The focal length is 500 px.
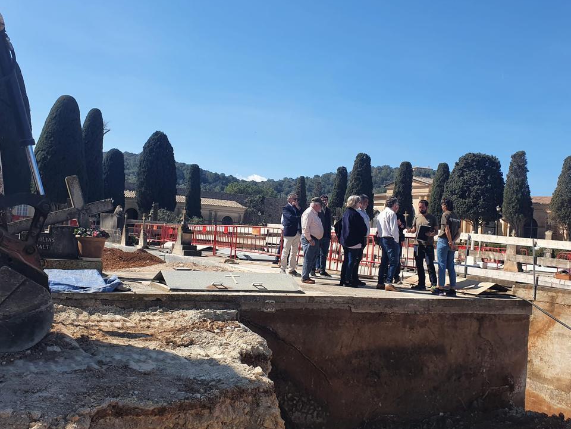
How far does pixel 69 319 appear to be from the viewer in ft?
15.9

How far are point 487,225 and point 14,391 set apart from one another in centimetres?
4437

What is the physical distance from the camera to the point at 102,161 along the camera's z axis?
1404 inches

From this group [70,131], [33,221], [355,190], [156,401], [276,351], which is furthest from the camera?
[355,190]

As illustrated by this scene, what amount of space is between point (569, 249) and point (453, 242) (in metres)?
3.21

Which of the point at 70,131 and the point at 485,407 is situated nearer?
the point at 485,407

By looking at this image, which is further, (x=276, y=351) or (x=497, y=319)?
(x=497, y=319)

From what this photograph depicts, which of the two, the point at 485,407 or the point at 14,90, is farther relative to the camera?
the point at 485,407

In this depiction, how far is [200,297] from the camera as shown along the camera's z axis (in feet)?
19.0

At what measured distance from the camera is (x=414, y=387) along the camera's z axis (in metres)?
7.04

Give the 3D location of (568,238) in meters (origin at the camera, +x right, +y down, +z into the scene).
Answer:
(21.88, 1.86, 38.73)

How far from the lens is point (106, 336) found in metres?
4.48

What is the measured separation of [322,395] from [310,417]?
316 millimetres

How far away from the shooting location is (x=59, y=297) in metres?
5.23

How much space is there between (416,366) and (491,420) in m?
1.55

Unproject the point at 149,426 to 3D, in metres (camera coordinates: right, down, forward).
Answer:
(-0.85, 1.33, 3.12)

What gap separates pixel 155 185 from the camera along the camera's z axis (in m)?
41.5

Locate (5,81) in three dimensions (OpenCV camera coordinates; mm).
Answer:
(-2553, -1212, 4535)

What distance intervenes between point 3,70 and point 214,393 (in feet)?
11.5

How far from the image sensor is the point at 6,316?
146 inches

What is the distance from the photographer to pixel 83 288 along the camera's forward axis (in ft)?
18.3

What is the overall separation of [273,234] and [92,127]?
25.9 metres

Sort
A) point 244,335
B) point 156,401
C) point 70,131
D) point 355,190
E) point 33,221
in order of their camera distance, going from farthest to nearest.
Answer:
point 355,190 → point 70,131 → point 244,335 → point 33,221 → point 156,401
